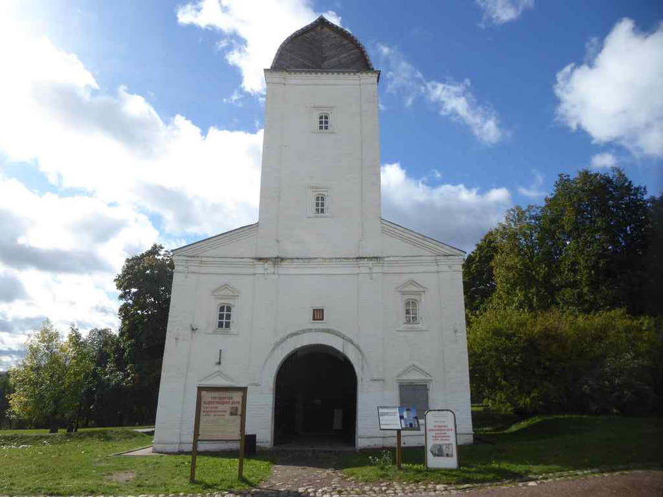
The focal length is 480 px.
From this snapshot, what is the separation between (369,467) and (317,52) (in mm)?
18973

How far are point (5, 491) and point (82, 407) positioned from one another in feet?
94.7

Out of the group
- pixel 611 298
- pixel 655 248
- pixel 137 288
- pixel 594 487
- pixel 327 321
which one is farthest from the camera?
pixel 137 288

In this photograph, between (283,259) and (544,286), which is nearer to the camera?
(283,259)

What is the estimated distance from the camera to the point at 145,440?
2155 centimetres

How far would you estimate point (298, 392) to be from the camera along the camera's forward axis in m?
23.2

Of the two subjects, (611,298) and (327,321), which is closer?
(327,321)

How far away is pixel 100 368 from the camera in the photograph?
35.8m

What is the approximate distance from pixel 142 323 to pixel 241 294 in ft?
53.7

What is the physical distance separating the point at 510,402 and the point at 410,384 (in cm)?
574

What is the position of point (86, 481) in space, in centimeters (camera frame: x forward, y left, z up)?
(1147, 582, -554)

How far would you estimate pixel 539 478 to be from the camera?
11.0 metres

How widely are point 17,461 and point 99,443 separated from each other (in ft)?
19.9

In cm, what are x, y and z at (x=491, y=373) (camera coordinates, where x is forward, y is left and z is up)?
(2111, -698, -545)

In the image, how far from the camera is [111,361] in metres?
35.3

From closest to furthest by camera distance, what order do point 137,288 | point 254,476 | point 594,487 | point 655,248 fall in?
point 594,487 → point 254,476 → point 655,248 → point 137,288

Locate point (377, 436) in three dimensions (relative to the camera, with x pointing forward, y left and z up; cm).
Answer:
(1717, -163, -670)

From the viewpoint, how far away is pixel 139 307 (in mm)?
32844

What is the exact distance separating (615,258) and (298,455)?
73.3ft

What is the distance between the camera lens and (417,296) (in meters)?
18.8

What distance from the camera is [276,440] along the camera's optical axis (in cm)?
1834

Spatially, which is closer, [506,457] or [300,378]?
[506,457]

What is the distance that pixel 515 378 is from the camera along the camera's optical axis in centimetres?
2056
